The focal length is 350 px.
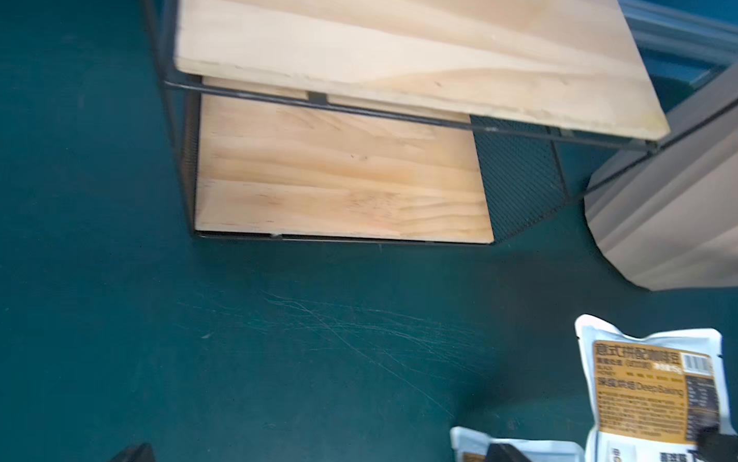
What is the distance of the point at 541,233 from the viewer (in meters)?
0.398

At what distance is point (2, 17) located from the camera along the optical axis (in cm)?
26.7

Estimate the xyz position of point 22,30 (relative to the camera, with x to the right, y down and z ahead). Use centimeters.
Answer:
(-30.6, -16.6, 26.9)

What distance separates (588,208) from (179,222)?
42.0 cm

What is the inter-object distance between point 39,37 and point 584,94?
0.425 meters

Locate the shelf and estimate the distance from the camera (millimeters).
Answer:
[366, 23], 175 millimeters

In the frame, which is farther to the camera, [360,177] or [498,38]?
[360,177]

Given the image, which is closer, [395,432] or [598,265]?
[395,432]

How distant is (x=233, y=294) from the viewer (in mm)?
266

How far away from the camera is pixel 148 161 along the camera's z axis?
27.4 centimetres

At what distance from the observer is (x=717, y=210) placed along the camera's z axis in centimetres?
31.4

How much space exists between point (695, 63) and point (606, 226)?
0.306 m

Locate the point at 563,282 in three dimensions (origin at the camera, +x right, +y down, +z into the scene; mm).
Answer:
(195, 50, 386)

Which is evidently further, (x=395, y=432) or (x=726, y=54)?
(x=726, y=54)

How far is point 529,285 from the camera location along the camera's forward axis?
0.371 meters

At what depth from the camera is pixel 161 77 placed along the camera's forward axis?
0.136 m

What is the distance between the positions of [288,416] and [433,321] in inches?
5.73

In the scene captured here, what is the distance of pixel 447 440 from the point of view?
29.4cm
